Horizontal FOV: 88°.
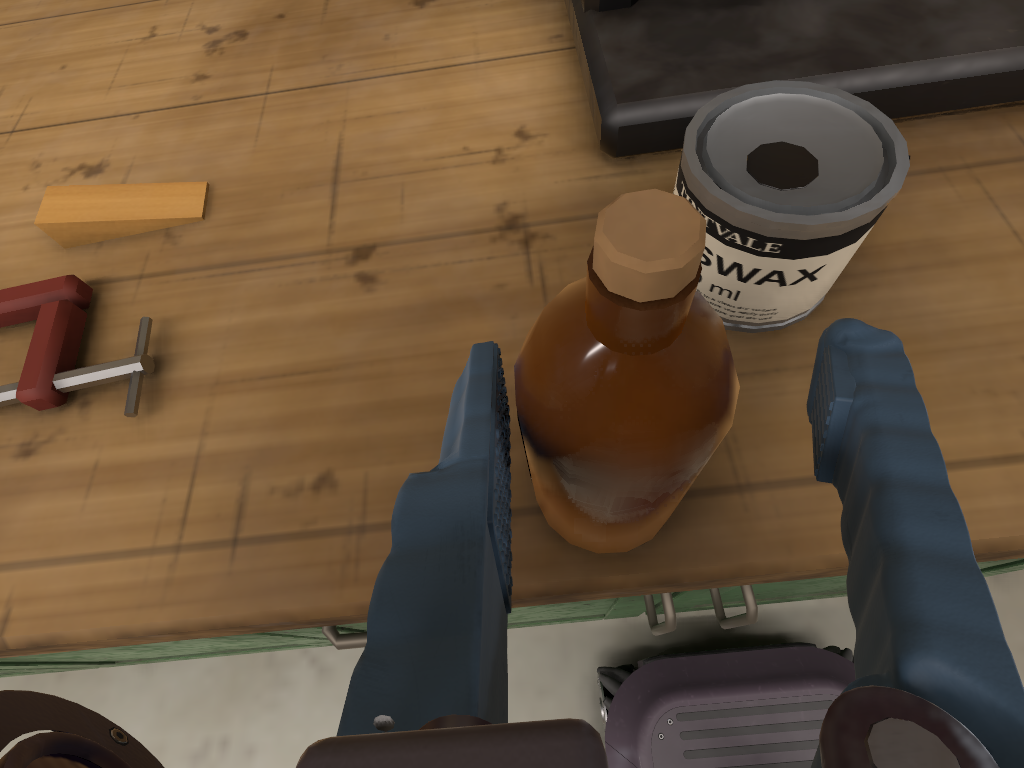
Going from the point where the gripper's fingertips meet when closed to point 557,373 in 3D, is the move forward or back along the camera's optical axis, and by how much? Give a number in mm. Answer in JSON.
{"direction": "back", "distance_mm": 69}

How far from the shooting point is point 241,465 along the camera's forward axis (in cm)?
27.7

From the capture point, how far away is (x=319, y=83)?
1.412 ft

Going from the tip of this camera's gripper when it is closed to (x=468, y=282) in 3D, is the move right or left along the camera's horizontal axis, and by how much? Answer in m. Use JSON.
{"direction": "left", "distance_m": 0.024}

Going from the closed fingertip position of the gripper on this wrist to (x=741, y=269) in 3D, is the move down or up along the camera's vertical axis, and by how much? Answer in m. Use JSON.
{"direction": "up", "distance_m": 0.052}

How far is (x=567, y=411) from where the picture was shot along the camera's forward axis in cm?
13.4

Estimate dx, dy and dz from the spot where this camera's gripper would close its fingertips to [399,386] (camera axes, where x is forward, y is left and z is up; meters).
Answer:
(0.086, 0.060, -0.003)

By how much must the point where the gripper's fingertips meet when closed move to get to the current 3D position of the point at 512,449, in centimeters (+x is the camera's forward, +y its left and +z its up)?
(6.3, -0.3, -3.4)

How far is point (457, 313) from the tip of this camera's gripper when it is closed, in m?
0.117

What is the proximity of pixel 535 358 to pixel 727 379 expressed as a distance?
5.0cm

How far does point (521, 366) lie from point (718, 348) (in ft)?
0.176

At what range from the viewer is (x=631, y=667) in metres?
0.892

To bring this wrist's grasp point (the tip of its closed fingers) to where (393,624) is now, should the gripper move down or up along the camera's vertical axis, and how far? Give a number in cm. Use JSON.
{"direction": "down", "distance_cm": 4.5}

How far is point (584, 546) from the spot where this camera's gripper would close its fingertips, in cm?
8.6

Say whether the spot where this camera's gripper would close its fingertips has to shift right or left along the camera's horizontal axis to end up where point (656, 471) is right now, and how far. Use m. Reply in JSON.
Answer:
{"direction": "right", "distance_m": 0.040}

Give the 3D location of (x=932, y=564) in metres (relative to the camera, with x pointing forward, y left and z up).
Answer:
(0.096, -0.076, -0.033)

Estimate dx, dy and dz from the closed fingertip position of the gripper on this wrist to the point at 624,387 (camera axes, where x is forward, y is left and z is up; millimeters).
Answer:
(-78, -29, -2)

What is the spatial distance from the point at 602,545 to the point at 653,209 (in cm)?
15.4

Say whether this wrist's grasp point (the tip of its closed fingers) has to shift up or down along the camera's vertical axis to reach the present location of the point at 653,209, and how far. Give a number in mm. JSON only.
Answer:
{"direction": "up", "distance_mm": 33}

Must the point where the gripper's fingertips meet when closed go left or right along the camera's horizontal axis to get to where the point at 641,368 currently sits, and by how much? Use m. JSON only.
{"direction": "right", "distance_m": 0.033}
